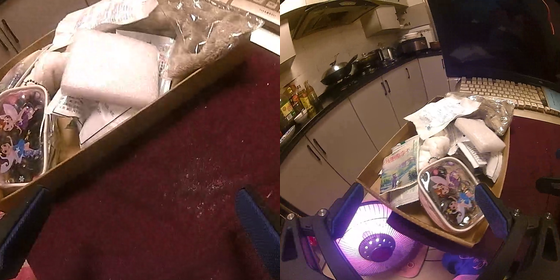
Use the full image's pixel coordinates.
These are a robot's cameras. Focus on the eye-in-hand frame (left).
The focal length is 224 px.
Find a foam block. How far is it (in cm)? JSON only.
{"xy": [110, 68], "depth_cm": 19.0}
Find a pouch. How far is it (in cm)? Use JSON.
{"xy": [15, 137], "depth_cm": 18.4}
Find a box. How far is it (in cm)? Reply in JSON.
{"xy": [110, 137], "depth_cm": 17.4}
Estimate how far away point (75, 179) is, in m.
0.19
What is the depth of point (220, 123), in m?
0.19
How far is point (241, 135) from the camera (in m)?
0.18
